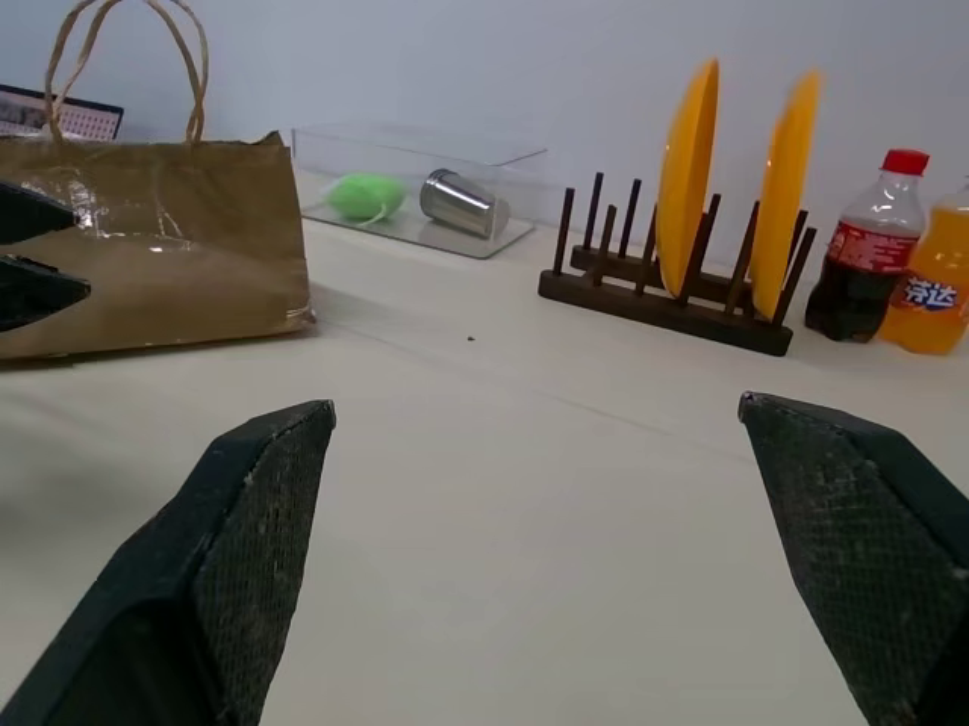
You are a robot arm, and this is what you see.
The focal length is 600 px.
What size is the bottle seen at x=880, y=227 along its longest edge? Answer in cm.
15.8
